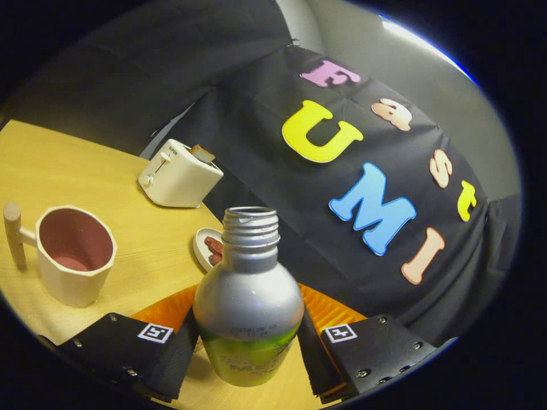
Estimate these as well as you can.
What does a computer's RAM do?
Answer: RAM temporarily holds the data and programs the computer is actively using.
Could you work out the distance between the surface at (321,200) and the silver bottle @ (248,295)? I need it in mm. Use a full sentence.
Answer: The distance separating the surface at (321,200) and the silver bottle @ (248,295) is roughly 655 millimetres.
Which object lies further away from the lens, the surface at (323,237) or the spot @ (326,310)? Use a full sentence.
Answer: Of the surface at (323,237) and the spot @ (326,310), the camera is farther from the surface at (323,237).
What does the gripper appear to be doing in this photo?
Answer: It appears to be grasping a silver and green bottle.
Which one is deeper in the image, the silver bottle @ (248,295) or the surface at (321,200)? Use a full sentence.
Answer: Of the surface at (321,200) and the silver bottle @ (248,295), the one sitting further away is the surface at (321,200).
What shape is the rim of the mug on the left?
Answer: The rim is polygonal, with several straight sides and corners.
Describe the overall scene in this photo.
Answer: A gripper reaches around an open silver and green metal bottle near a light wooden table. A mug with a reddish inside, a white toaster and a small white dish of reddish-brown food are also in view. Behind them hangs dark cloth decorated with large colorful letters.
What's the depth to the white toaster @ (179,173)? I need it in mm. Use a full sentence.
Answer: Seen from the camera, the white toaster @ (179,173) lies at a depth of 390 millimetres.
